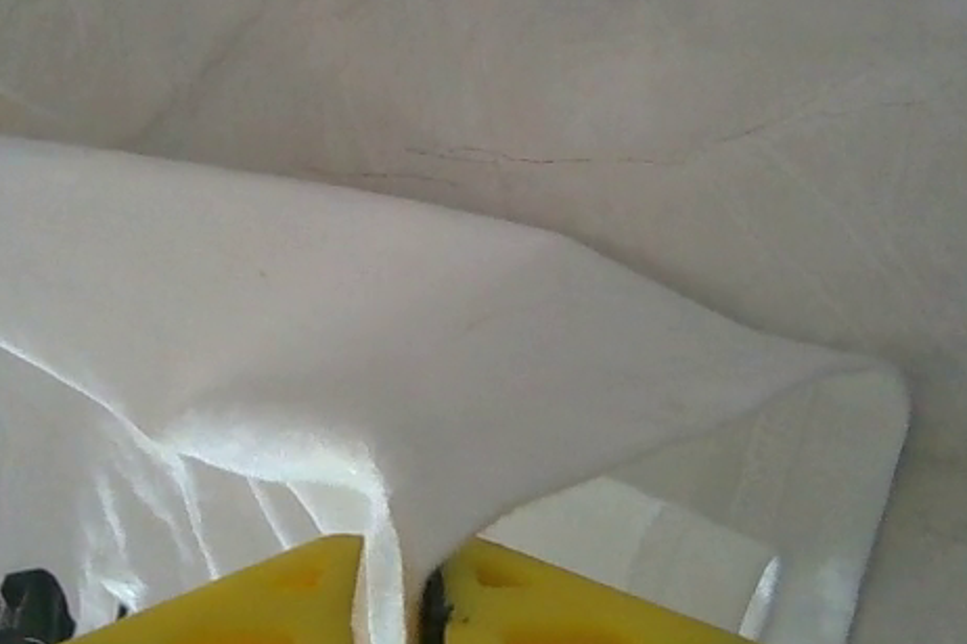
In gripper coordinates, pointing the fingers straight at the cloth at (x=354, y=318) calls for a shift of 9 mm to the left and 21 mm down.
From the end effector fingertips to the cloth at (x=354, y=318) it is 99 mm.
